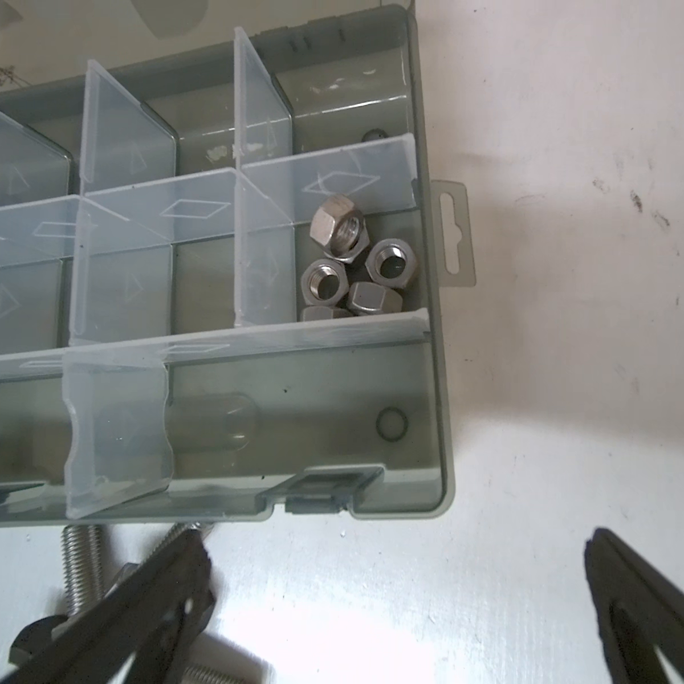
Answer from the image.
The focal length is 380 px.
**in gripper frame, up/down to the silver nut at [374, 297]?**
up: 0.026 m

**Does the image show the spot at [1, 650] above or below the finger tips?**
below

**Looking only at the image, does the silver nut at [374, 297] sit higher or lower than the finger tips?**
higher

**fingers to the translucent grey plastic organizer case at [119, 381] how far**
roughly 0.151 m

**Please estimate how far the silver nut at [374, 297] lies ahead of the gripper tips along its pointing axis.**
roughly 0.101 m

